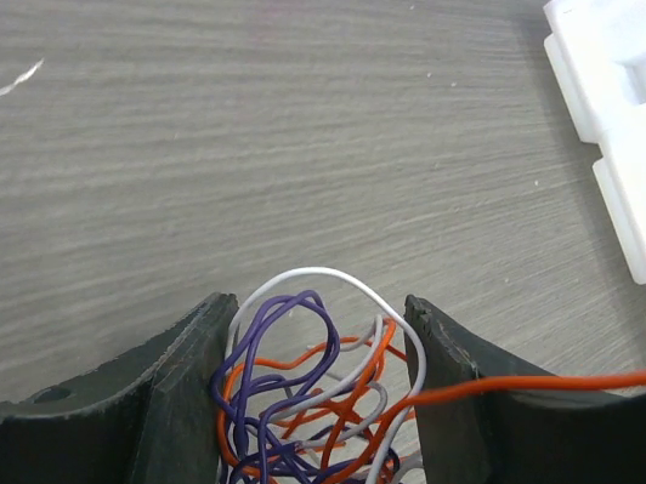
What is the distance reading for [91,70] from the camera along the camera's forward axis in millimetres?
207

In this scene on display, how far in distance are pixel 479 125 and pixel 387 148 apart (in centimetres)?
8.9

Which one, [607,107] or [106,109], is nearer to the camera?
[106,109]

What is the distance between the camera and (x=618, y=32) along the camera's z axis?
410 mm

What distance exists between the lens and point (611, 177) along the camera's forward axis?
1.147ft

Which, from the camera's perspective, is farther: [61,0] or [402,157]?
[402,157]

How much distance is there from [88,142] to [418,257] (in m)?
0.17

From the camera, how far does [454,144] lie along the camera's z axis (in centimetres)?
30.5

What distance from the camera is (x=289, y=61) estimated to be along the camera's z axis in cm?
26.4

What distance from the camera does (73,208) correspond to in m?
0.18

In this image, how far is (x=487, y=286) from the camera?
0.27 metres

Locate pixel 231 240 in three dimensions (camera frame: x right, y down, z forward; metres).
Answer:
(-0.040, 0.000, 0.210)

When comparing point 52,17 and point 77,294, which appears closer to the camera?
point 77,294

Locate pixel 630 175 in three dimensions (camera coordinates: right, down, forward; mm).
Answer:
(217, -47, 330)

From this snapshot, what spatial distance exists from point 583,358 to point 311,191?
20.2 centimetres

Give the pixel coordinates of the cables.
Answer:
(294,470)

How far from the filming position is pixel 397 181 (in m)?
0.27

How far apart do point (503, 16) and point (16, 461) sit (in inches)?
17.43
